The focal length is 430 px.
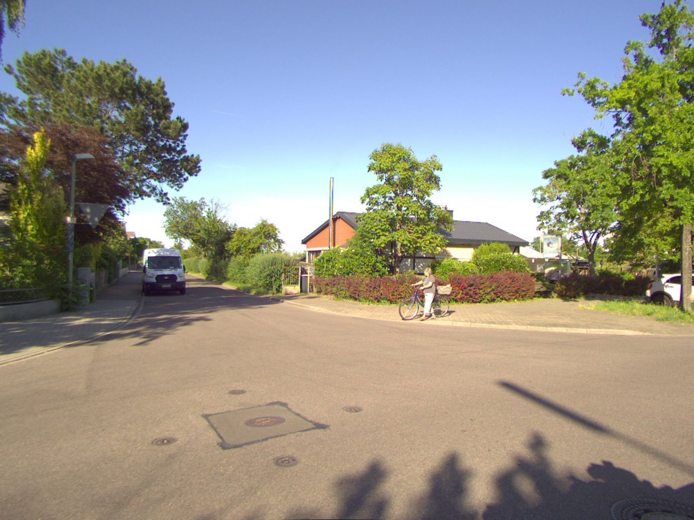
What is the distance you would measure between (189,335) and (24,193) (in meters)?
9.12

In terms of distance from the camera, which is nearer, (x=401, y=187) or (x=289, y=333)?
(x=289, y=333)

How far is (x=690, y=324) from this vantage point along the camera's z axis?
43.4 feet

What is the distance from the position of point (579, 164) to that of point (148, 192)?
1252 inches

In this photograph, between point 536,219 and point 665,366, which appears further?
point 536,219

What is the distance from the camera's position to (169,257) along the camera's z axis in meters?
23.7

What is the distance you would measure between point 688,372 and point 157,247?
22.8 metres

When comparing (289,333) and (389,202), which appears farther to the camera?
(389,202)

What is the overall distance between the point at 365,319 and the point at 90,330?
6.96 m

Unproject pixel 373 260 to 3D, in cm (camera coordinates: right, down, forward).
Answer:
(129, 3, 2079)

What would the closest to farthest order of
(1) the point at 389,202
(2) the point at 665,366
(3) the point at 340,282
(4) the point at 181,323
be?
(2) the point at 665,366, (4) the point at 181,323, (3) the point at 340,282, (1) the point at 389,202

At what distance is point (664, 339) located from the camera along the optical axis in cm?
1031

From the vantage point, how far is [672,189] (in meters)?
13.5

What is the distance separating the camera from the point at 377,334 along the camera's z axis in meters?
9.38

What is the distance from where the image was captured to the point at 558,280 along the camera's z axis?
22.0 m

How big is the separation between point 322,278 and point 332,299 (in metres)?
3.00

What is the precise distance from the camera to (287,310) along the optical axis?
14.0 m

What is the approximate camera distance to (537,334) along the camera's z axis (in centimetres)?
1039

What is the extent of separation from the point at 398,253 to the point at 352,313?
9886mm

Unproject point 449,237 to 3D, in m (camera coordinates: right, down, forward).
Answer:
(6.46, -1.35, 27.25)

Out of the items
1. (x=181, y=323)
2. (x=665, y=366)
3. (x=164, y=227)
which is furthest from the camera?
(x=164, y=227)

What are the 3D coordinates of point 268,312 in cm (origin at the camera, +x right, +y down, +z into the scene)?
(-243, 155, 1303)

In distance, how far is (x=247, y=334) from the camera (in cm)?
891
